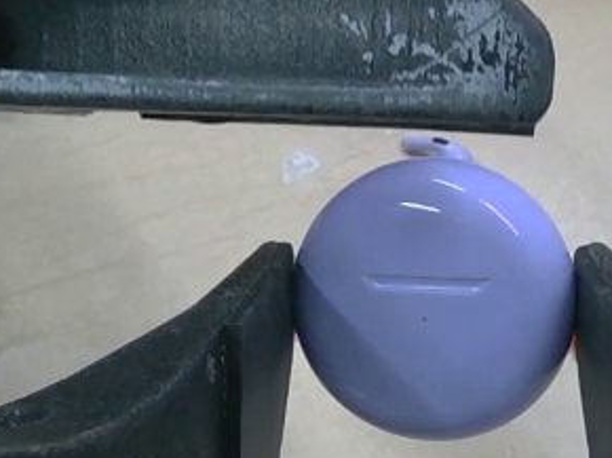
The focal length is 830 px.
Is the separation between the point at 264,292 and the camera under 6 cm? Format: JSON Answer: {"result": false}
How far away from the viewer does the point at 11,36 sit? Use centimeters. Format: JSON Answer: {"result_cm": 11.3}
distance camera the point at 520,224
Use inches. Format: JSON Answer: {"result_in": 5.1}
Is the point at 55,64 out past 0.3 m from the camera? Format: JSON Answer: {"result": false}
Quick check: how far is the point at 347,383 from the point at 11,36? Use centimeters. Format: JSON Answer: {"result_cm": 7.3}
